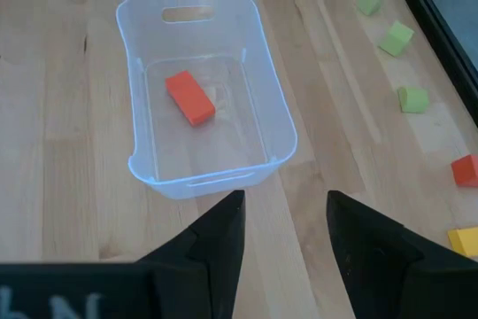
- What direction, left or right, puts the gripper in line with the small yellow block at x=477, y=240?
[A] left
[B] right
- [B]
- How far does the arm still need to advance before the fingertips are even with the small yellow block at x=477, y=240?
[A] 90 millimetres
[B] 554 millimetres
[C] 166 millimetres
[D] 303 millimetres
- [C]
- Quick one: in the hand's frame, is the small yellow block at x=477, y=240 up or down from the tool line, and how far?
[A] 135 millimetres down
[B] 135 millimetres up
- [A]
